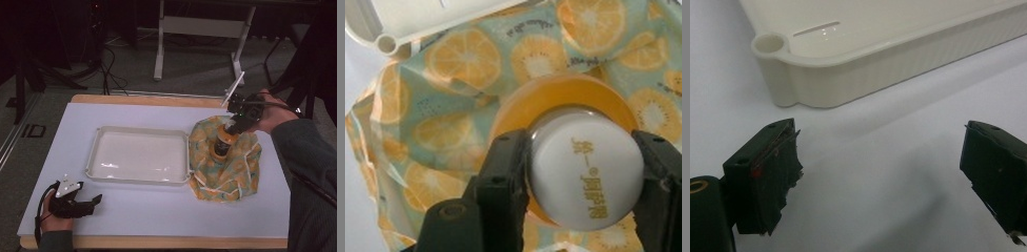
whether the fruit-print bag at column 450, row 59 is farther from the viewer than the bottle at column 587, row 177
(Y/N) Answer: Y
Work out how far the fruit-print bag at column 450, row 59 is from the point at column 430, row 180. Answer: About 90 mm
From where this photo was taken, how far away is the point at column 665, row 66? Answer: About 254 mm
In the actual world, the point at column 622, row 194 is how far from the bottle at column 587, row 177? Answer: About 11 mm
